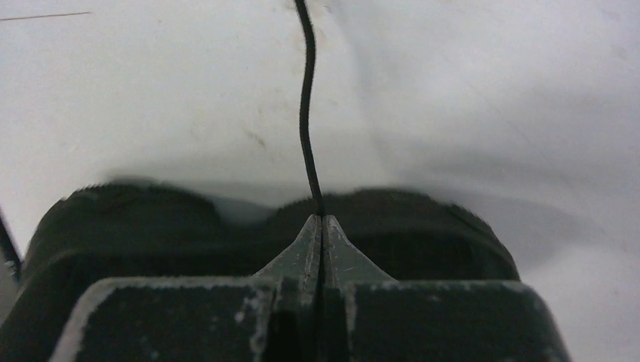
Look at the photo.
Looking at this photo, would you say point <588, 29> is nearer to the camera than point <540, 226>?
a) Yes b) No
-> a
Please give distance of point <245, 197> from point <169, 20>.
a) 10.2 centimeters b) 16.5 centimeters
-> a
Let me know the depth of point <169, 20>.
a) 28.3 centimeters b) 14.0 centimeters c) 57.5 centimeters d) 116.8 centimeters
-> b
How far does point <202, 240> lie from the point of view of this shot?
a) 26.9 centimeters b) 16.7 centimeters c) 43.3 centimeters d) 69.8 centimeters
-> b
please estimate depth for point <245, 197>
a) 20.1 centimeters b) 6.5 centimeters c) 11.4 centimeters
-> a
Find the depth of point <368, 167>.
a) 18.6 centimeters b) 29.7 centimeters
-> a
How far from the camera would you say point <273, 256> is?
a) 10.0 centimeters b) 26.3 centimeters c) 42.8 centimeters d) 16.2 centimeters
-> d
